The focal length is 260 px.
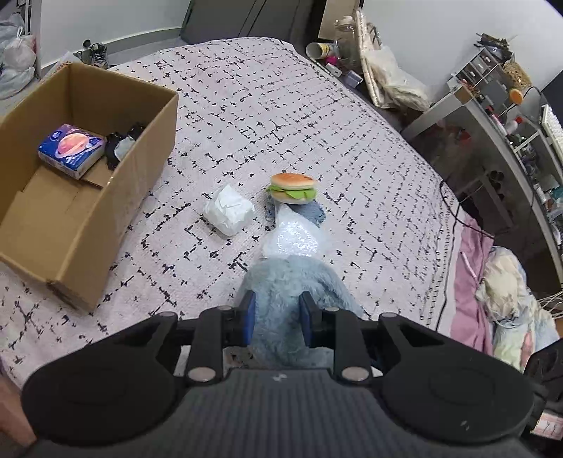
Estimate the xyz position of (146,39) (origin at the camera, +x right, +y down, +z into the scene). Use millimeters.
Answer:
(-750, -1102, 1030)

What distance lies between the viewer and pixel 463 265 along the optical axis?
0.482 m

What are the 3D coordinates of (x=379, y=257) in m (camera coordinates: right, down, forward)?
(0.135, 0.029, 0.331)

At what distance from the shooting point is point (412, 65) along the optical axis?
790 mm

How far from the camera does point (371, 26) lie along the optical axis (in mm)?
640

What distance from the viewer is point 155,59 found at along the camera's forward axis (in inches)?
13.43

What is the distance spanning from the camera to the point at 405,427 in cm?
3.9

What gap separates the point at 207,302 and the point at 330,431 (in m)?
0.200

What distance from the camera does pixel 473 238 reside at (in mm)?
538

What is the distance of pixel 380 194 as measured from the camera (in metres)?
0.416

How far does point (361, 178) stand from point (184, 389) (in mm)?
415

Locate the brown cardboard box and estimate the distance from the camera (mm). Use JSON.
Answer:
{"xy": [141, 166], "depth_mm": 189}

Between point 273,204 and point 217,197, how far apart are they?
0.258 feet

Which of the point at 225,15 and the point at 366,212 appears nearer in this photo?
the point at 366,212

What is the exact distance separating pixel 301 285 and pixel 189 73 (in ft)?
1.341

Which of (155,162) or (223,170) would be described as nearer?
(155,162)

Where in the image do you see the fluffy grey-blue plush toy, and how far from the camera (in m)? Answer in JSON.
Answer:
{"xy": [292, 282], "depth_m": 0.155}

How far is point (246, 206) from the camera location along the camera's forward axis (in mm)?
259

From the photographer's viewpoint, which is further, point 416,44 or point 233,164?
point 416,44
